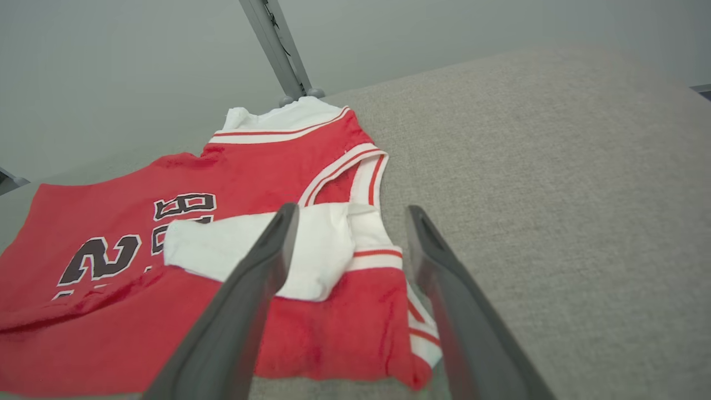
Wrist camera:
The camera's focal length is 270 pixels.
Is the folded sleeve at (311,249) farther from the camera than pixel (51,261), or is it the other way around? Pixel (51,261) is deeper.
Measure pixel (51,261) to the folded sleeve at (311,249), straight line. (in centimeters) Around 27.3 cm, point to point.
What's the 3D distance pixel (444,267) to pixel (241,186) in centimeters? Close to 20.4 cm.
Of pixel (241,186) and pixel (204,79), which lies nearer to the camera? Looks like pixel (241,186).
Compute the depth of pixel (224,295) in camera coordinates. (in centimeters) Roughly 6.7 cm.
